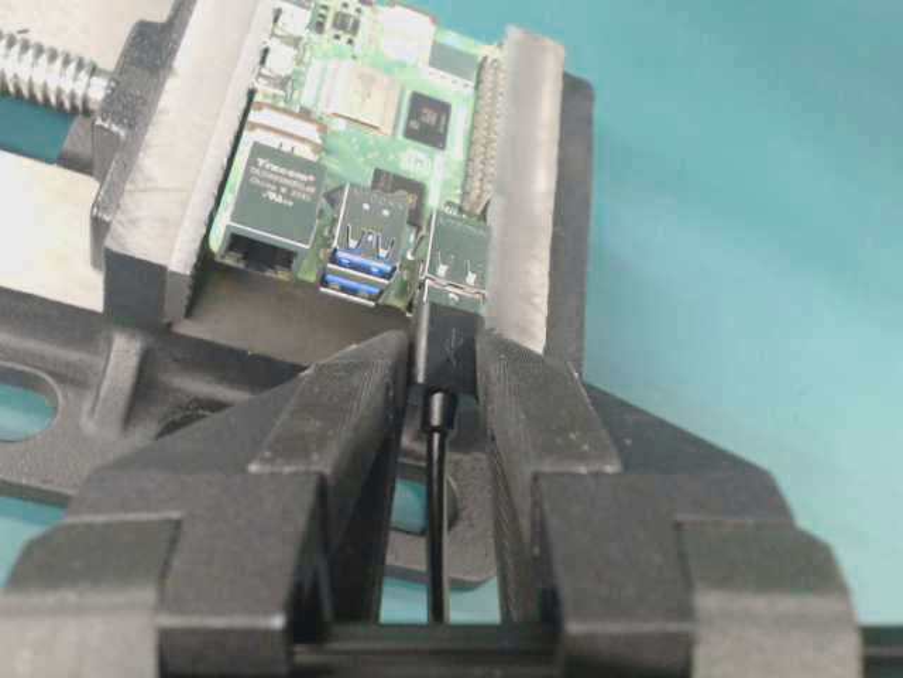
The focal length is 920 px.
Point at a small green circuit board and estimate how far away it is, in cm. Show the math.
Pixel: (340, 85)
Edges: (247, 114), (466, 179)
Apparent size = √((466 - 247)² + (179 - 114)²) = 228 px
Physical size ≈ 5.3 cm
Distance from the camera = focal length · physical size / apparent size = 920 · 5.3 / 228 = 21.4 cm
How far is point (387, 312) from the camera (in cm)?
22.3
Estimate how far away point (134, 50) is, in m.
0.22
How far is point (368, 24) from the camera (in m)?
0.24
